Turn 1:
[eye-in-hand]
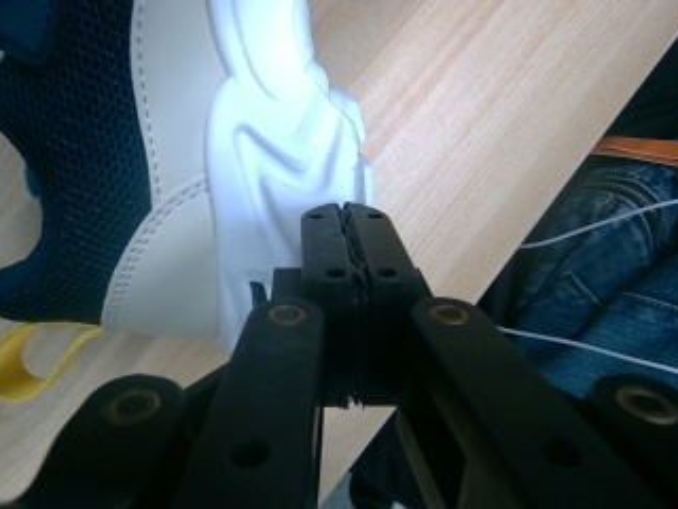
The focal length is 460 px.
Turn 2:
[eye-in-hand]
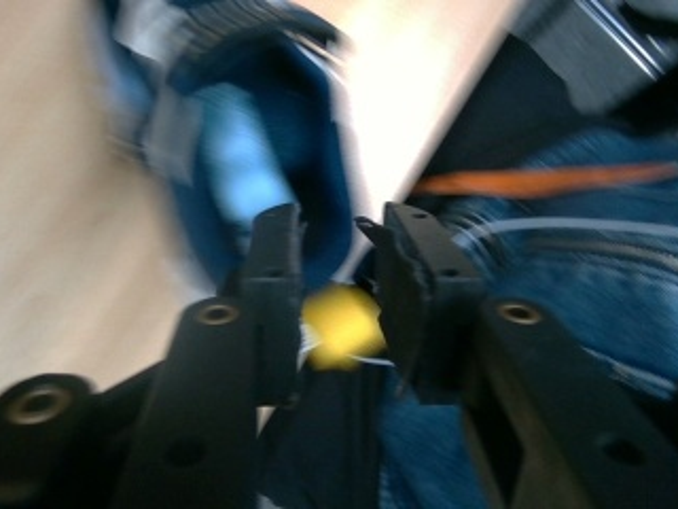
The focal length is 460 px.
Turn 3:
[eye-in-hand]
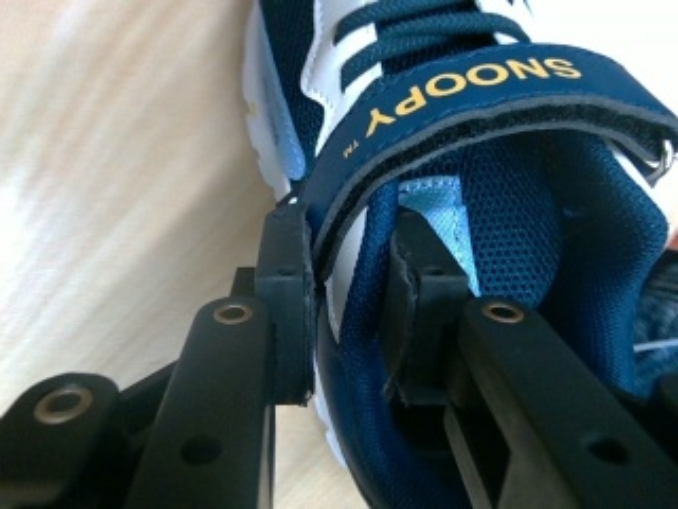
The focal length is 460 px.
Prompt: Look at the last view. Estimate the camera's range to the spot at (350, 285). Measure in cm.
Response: about 10.1 cm

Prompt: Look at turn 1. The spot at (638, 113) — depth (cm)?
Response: about 31.4 cm

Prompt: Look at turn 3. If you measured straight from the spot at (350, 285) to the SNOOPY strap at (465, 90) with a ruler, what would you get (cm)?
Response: about 4.6 cm

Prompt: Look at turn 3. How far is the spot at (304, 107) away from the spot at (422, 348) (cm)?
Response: about 8.7 cm

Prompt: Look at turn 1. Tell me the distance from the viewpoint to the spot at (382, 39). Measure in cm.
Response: about 19.1 cm

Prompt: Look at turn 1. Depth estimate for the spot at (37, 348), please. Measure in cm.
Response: about 16.0 cm

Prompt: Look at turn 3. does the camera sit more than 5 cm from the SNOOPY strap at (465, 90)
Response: yep

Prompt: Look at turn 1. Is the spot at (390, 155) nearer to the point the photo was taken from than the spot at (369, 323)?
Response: nope

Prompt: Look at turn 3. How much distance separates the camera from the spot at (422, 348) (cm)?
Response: about 8.7 cm

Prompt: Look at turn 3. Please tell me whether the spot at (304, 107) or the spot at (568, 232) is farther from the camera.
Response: the spot at (304, 107)

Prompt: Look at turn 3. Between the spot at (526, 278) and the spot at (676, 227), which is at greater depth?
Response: the spot at (676, 227)

